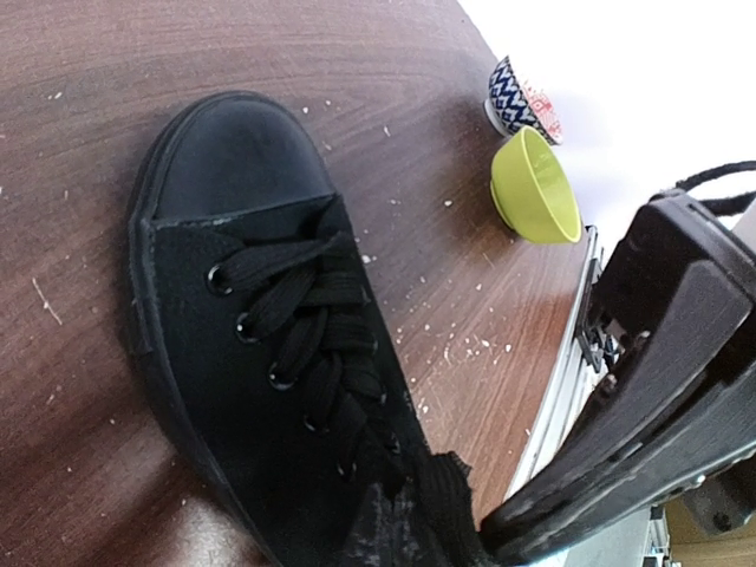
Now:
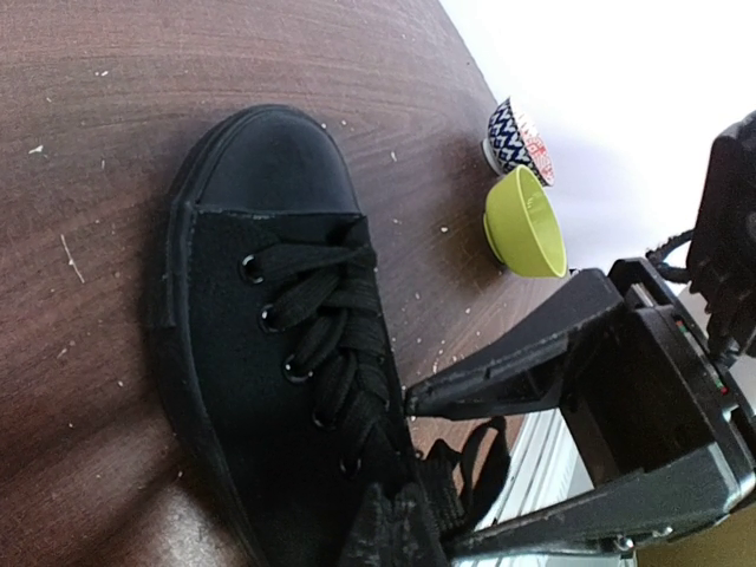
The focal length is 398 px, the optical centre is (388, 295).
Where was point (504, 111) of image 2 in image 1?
[504, 70]
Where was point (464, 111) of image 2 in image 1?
[462, 72]
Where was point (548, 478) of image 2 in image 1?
hidden
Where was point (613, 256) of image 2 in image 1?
[633, 208]
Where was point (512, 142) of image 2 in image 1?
[514, 101]
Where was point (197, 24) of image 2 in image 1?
[156, 21]
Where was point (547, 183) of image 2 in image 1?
[555, 142]
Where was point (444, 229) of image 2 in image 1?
[448, 203]
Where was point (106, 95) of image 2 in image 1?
[62, 118]
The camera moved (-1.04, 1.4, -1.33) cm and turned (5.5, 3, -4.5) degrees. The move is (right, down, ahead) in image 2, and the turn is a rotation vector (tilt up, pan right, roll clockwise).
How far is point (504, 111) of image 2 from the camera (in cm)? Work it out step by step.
In image 1: (504, 70)
Lens distortion: too large to triangulate
Depth ≈ 38.6 cm
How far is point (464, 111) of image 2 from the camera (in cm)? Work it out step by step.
In image 1: (462, 72)
Lens distortion: too large to triangulate
Depth ≈ 42.7 cm
